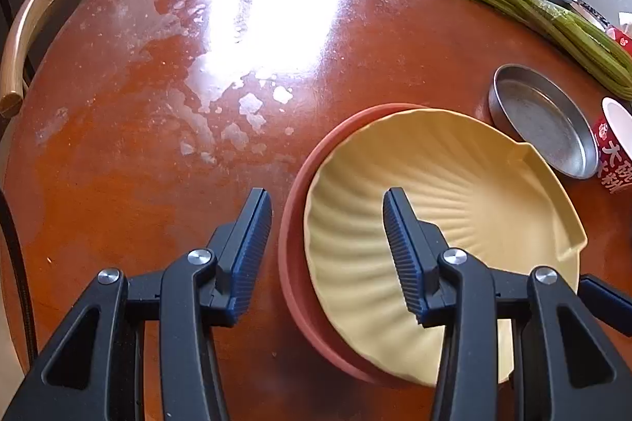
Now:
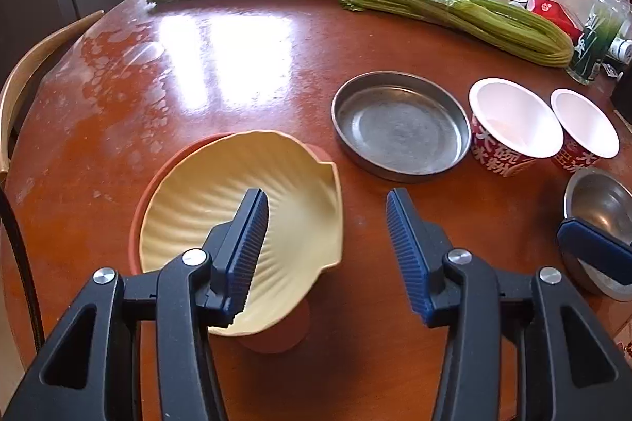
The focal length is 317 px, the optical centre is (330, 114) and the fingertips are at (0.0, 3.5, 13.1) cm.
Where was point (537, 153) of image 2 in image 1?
out of view
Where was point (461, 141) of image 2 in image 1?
[584, 152]
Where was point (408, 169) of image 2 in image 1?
[556, 167]
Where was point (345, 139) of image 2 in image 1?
[513, 125]
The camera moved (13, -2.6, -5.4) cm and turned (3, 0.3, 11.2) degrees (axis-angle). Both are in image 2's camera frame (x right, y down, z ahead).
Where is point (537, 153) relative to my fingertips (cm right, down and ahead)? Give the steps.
In image 1: out of view, so can't triangulate
Estimated depth ~ 23.4 cm
Right of the camera ~ 18.2 cm
Down from the camera ~ 3.4 cm
Offset = (right, down, depth) - fingertips = (18.2, 3.4, 23.4) - (0.0, 3.5, 13.1) = (18.2, -0.1, 10.3) cm
Between the fingers? no
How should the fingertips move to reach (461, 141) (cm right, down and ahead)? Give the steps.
In image 1: (584, 152)
Lens distortion: too large to triangulate
Estimated depth ~ 29.9 cm
Right of the camera ~ 13.2 cm
Down from the camera ~ 2.7 cm
Offset = (right, down, depth) - fingertips = (13.2, 2.7, 29.9) - (0.0, 3.5, 13.1) = (13.2, -0.8, 16.8) cm
Between the fingers? no
